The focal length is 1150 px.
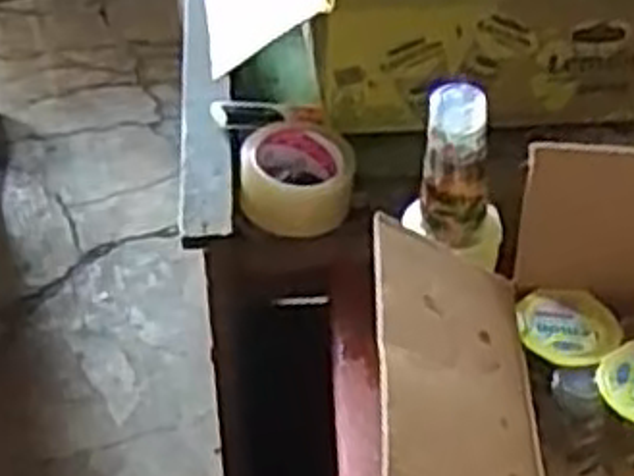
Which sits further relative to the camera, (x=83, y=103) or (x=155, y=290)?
(x=83, y=103)

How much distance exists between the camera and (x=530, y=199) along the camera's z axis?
0.768 metres

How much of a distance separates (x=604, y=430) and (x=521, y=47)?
38.6 cm

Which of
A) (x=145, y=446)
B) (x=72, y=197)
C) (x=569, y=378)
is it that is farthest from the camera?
(x=72, y=197)

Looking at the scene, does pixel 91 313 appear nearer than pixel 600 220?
No

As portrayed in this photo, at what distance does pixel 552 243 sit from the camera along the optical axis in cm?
79.5

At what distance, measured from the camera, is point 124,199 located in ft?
6.734

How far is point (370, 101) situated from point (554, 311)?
12.10 inches

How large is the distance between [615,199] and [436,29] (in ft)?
0.897

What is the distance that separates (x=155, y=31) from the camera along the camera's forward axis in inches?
90.97

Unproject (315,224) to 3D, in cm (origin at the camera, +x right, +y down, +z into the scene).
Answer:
(-0.2, -1.1, 98.4)

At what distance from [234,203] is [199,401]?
0.810 metres

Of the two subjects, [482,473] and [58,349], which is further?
[58,349]

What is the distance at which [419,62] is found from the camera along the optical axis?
1007 mm

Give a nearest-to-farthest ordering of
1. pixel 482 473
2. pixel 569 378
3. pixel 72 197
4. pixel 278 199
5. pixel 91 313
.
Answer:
pixel 482 473 → pixel 569 378 → pixel 278 199 → pixel 91 313 → pixel 72 197

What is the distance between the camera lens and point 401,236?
0.772 m

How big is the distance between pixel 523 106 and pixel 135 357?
932 mm

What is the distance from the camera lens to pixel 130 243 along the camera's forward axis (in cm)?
195.6

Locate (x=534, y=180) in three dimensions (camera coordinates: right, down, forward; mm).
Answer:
(144, -38, 756)

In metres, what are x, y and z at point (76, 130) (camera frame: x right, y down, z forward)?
(-0.459, -0.205, 2.204)

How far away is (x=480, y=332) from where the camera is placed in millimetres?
753

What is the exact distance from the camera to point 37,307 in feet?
6.136

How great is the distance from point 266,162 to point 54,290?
98.7cm
